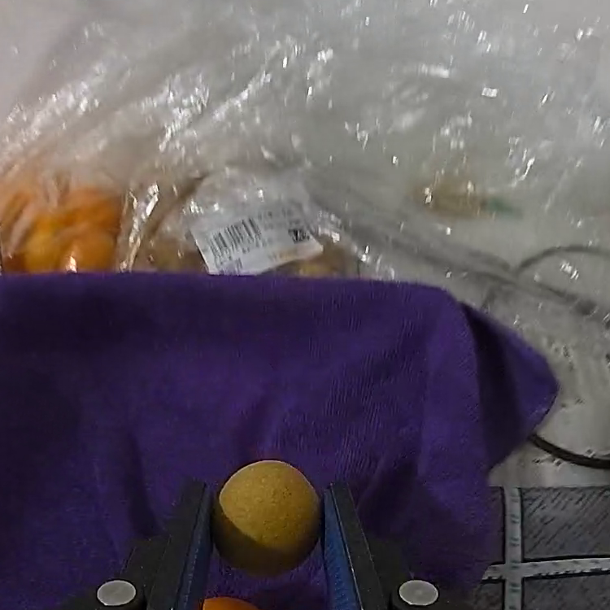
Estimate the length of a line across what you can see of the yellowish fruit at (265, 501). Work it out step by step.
Actual span ≈ 2.8 cm
Endpoints: (265, 461), (265, 575)
Apparent span = 575 - 461 = 114 px
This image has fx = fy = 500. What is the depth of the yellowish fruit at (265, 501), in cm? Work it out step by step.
Depth = focal length × actual span / apparent span = 500 × 2.8 / 114 = 12.3 cm
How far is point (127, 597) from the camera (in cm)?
7.7
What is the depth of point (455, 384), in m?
0.153
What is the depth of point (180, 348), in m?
0.208
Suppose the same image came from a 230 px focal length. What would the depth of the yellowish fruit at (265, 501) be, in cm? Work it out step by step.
Depth = focal length × actual span / apparent span = 230 × 2.8 / 114 = 5.6 cm
